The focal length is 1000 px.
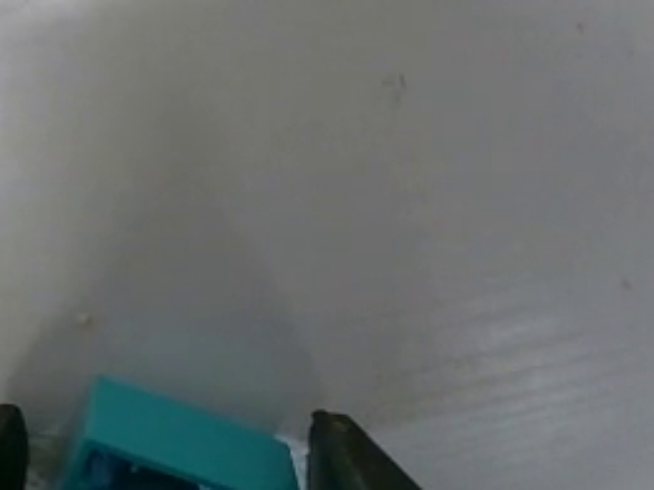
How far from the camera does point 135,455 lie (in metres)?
0.131

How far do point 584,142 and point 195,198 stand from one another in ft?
0.180

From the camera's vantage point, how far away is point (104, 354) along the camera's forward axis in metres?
0.145

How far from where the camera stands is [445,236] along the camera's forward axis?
0.147 metres

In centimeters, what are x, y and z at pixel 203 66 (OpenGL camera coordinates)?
(-1.7, 2.4, -13.5)

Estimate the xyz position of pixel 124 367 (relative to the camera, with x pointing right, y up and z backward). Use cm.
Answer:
(-3.0, -1.8, -14.7)

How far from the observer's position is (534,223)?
14.9cm

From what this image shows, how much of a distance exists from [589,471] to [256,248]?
0.066 meters

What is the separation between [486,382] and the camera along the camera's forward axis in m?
0.156

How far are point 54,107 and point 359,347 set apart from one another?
5.7cm

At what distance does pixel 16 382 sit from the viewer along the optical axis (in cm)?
14.5

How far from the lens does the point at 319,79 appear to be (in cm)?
13.8

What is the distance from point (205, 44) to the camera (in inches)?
5.27

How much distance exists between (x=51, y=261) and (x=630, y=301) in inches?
3.38

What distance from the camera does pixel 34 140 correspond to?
0.134m

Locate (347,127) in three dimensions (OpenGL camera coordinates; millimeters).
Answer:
(2, 16, -140)

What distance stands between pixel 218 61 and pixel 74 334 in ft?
0.147

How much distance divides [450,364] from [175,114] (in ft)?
0.185
